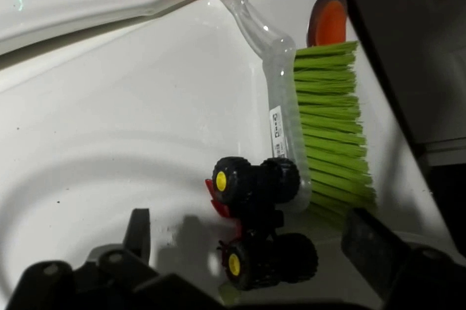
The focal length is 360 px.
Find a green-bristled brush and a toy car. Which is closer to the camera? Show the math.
Green-bristled brush: pixel (333, 129), depth ≈ 25.6 cm
Toy car: pixel (259, 218), depth ≈ 23.0 cm
Comparison: 23.0 < 25.6
Answer: toy car
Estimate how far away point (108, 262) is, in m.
0.11
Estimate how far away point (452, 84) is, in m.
1.16
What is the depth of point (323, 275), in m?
0.29
